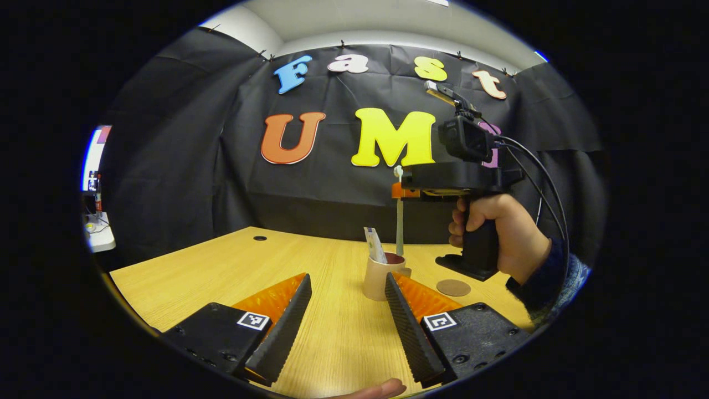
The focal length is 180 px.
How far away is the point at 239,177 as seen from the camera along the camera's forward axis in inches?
26.03

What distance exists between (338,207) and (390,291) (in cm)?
54.7

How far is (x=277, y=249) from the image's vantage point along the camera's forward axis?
48.0 cm

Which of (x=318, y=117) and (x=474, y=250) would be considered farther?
(x=318, y=117)

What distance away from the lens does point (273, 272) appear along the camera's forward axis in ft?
1.103

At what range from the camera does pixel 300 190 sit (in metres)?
0.665

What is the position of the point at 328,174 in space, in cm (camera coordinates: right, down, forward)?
(-8.9, -12.5, 66.1)

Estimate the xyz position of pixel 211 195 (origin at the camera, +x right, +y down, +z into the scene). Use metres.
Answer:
(-0.633, -0.041, 0.621)

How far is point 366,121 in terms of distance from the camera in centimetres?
64.3

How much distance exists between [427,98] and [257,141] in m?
0.806

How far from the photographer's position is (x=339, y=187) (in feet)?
2.157

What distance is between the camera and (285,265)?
38.7cm

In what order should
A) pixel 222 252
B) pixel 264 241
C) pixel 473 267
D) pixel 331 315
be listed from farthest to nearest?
pixel 264 241 → pixel 222 252 → pixel 331 315 → pixel 473 267

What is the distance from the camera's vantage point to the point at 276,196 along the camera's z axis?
669 mm

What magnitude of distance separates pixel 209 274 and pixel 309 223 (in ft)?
1.495

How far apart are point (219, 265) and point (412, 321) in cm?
41.7

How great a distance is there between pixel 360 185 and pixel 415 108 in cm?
45.3

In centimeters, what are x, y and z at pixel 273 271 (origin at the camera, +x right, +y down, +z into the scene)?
(-17.5, 17.2, 34.3)

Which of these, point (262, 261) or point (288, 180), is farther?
point (288, 180)

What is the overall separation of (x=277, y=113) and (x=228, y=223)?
621mm

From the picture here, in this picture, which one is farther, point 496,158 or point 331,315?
point 496,158

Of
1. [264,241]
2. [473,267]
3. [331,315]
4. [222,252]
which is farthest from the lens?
[264,241]

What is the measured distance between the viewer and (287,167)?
671 mm
